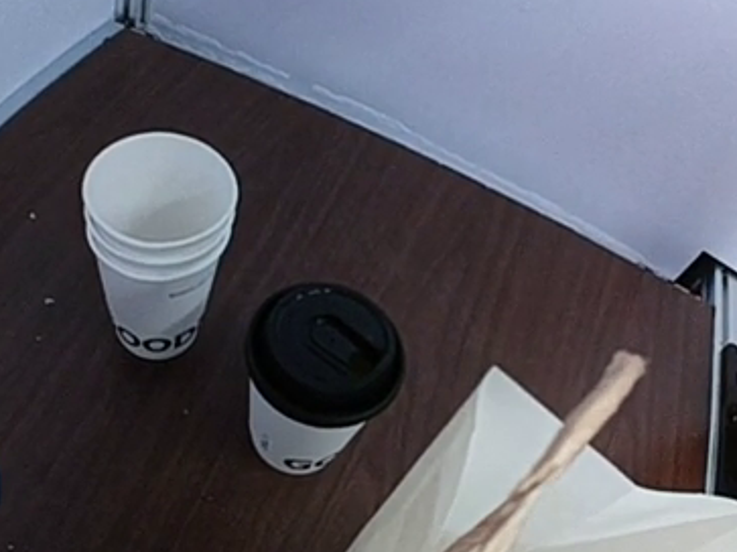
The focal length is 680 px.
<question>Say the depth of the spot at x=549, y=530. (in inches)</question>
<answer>8.3 in or so.</answer>
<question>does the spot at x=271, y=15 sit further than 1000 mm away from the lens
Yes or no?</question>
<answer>No</answer>
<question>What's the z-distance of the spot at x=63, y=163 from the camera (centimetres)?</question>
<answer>Roughly 55.1 cm from the viewpoint.</answer>
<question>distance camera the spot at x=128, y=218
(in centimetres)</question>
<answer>It's roughly 38.1 cm from the lens.</answer>
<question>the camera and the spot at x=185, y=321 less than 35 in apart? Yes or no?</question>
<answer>Yes</answer>
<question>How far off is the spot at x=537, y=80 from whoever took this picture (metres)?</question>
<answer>Close to 0.641 m.</answer>
